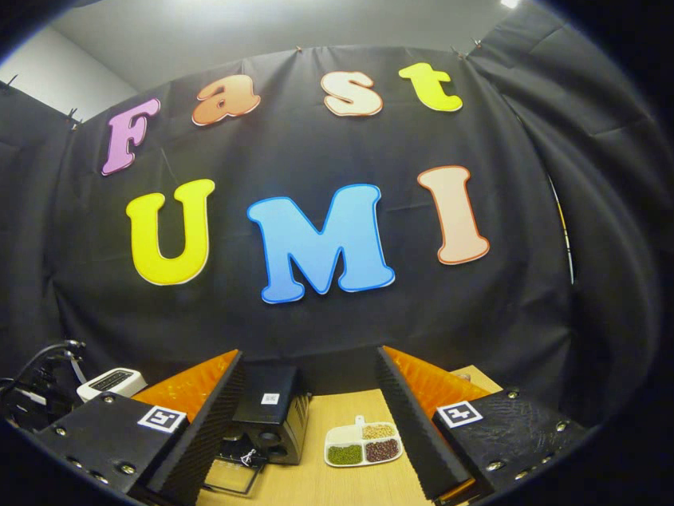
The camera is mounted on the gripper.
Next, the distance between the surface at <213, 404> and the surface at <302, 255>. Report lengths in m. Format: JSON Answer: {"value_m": 0.559}
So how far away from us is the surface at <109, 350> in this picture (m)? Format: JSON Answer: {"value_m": 0.520}
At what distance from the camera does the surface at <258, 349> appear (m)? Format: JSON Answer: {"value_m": 0.626}
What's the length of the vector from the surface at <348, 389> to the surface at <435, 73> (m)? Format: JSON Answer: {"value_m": 1.282}
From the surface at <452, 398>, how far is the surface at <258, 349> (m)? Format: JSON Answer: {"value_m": 0.642}
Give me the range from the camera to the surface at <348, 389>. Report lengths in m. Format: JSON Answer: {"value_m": 0.644}
